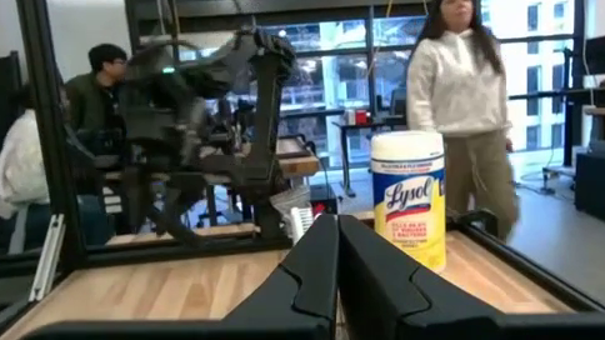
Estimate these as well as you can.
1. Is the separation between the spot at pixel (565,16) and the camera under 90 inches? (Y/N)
N.
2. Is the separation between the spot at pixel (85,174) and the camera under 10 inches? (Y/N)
N.
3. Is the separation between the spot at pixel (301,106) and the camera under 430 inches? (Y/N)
Y.
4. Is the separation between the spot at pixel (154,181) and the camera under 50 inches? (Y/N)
Y.
